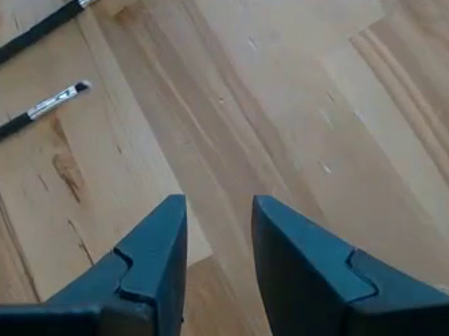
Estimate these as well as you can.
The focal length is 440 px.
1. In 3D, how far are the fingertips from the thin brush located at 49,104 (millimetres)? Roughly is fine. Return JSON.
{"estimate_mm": 164}
